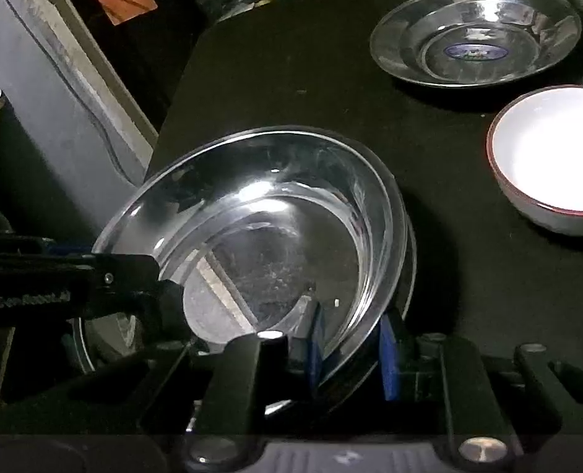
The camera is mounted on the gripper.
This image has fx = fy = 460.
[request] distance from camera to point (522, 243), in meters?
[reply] 0.203 meters
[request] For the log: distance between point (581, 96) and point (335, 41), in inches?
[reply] 9.9 inches
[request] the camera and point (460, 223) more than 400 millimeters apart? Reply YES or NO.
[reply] NO
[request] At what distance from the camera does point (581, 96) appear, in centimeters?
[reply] 19.5 centimeters
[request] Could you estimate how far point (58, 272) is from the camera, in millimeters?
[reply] 158 millimeters
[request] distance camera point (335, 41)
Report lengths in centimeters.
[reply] 39.3 centimeters
